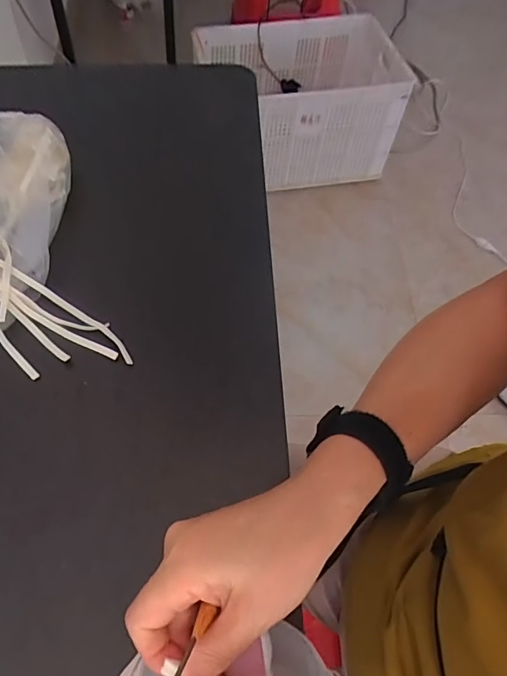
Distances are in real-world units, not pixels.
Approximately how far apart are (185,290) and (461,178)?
1247mm

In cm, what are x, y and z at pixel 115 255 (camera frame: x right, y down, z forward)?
(-18.4, -10.4, 62.4)

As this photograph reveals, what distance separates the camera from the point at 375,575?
1.321 ft

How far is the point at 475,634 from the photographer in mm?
259

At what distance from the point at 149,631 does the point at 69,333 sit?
0.275 metres

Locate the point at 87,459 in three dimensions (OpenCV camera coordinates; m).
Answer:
(-0.128, 0.093, 0.337)

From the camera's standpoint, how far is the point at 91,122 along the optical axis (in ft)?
2.271

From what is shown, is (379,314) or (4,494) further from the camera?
(379,314)

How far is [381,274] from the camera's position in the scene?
1.467 m

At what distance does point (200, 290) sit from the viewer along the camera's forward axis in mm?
661

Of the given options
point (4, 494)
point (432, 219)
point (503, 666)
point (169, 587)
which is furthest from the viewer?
point (432, 219)

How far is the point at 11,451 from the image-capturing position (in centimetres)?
32.9

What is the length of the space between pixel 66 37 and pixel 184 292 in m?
1.961

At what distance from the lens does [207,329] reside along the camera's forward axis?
71.0cm

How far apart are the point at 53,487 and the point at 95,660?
121 millimetres

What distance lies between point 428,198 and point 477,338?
139.7 cm

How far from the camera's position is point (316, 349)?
1281 millimetres

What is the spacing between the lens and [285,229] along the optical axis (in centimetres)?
154.2

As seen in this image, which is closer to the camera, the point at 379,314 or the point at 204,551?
the point at 204,551

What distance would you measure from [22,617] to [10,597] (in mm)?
16

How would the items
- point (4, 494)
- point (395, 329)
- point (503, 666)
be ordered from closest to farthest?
point (503, 666) < point (4, 494) < point (395, 329)

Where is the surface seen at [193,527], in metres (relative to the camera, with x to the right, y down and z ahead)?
(-0.032, 0.102, 0.234)

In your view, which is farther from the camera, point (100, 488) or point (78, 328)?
point (78, 328)
